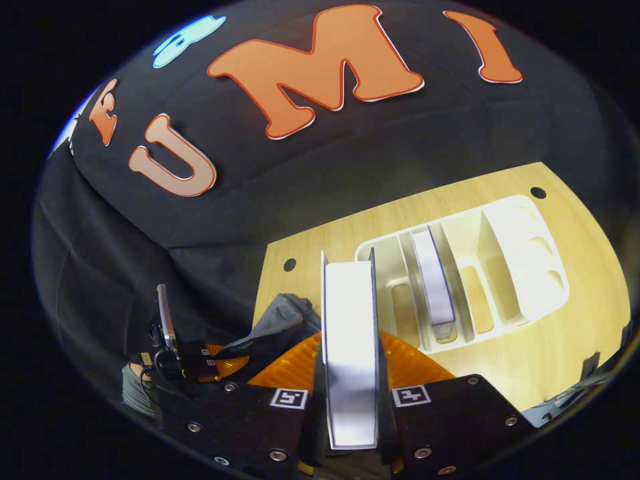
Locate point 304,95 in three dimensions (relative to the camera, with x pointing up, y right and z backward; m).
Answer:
(0.334, -0.043, -0.342)

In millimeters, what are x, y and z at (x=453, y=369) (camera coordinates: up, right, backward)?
(-300, 262, -292)

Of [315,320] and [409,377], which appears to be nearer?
[409,377]

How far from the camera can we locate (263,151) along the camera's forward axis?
1.565ft

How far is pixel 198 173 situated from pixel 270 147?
23.9 cm

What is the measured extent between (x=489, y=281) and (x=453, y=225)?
0.177 meters

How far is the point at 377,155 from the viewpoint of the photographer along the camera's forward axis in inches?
19.21

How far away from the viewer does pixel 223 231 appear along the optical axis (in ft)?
2.601

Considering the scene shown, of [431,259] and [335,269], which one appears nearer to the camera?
[335,269]

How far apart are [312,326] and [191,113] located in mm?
683

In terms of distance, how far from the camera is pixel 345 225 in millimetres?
711

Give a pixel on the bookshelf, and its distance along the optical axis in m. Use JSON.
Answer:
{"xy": [516, 266], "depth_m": 0.228}

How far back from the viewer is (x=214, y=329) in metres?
0.873

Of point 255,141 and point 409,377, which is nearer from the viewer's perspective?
point 409,377

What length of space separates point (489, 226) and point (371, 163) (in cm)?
34.4

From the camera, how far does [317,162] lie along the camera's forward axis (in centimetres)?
51.8

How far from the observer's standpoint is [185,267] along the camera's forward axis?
898 mm

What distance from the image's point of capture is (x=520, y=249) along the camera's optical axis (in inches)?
9.23
